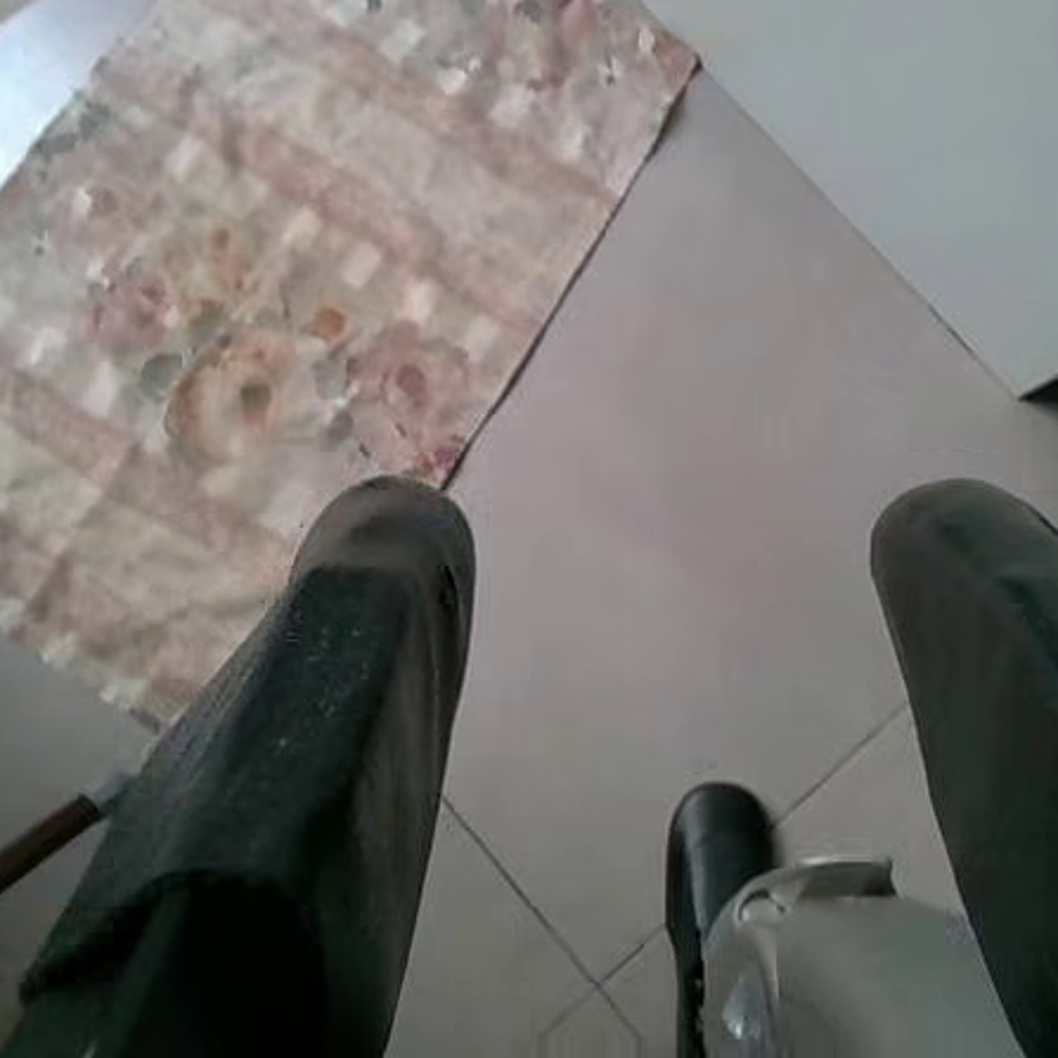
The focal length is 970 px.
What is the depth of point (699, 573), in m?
0.67
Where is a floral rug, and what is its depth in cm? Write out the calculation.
Position in the image: (266, 275)
Edges: (51, 128), (472, 435)
Apparent span = sqrt((472 - 51)**2 + (435 - 128)**2) = 521 px
Physical span ~ 38.3 cm
Distance from the camera = focal length * physical span / apparent span = 970 * 38.3 / 521 = 71.3 cm
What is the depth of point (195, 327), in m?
0.68
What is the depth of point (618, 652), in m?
0.66
